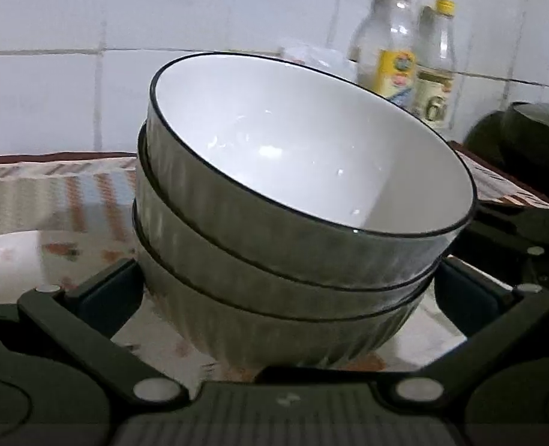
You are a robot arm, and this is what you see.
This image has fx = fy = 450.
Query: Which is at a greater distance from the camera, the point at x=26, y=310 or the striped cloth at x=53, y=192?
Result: striped cloth at x=53, y=192
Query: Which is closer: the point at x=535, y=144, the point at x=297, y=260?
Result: point at x=297, y=260
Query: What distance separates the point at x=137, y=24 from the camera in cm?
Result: 44.9
